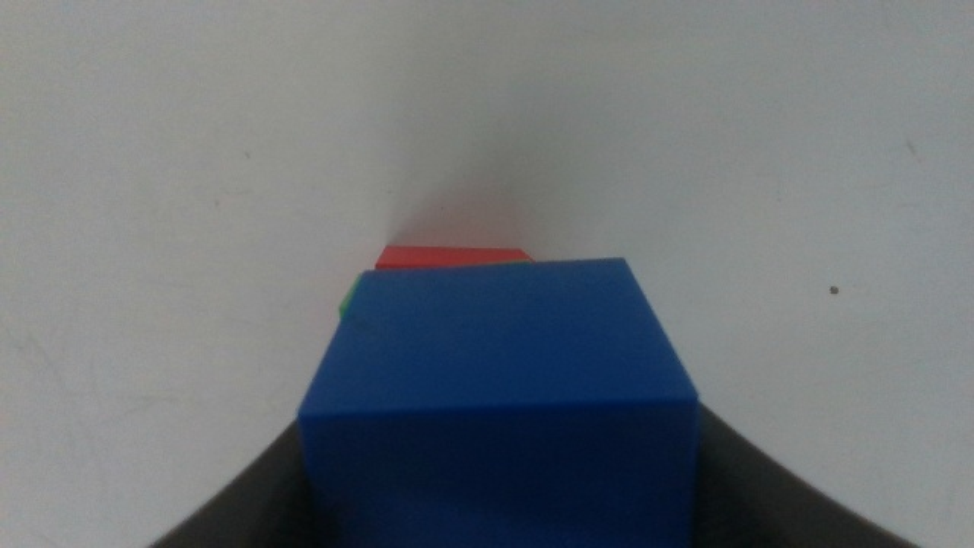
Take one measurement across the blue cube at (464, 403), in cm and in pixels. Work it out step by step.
Actual span ≈ 5.8 cm
Endpoints: (303, 403), (697, 403)
Span in the image = 697 - 303 = 394 px
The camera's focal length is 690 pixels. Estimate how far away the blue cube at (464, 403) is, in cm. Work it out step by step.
Depth = focal length × actual span / span in the image = 690 × 5.8 / 394 = 10.2 cm
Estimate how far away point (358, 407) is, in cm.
10.0
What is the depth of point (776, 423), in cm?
27.3
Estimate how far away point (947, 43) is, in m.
0.263
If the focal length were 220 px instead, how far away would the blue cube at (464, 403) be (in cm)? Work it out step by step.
Depth = focal length × actual span / span in the image = 220 × 5.8 / 394 = 3.2 cm
